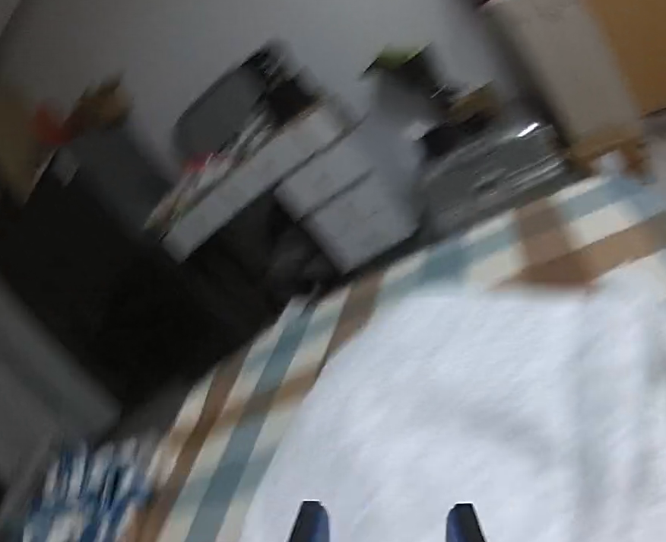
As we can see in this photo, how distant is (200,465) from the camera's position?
1.736 feet

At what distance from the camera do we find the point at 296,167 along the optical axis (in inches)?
70.08

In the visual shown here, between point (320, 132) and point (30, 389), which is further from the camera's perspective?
point (30, 389)

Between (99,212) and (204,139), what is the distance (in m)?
0.597

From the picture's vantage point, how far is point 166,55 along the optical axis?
206.5cm

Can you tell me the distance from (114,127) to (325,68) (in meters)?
1.120

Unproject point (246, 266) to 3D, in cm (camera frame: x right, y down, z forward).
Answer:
(-43.1, -3.1, 234.3)

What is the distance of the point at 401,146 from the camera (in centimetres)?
206.5

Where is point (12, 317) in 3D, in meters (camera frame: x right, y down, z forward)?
(-2.041, 0.146, 2.482)

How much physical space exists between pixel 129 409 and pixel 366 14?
250.3cm

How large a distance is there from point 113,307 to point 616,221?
7.629 ft

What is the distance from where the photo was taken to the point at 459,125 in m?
1.637

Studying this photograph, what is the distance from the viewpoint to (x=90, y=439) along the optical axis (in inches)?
111.64

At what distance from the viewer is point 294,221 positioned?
2.143 meters

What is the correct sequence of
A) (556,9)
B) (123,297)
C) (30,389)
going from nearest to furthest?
1. (556,9)
2. (123,297)
3. (30,389)

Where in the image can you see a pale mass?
[490, 475]

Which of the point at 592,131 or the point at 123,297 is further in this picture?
the point at 123,297

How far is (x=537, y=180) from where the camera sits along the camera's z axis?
4.455 ft
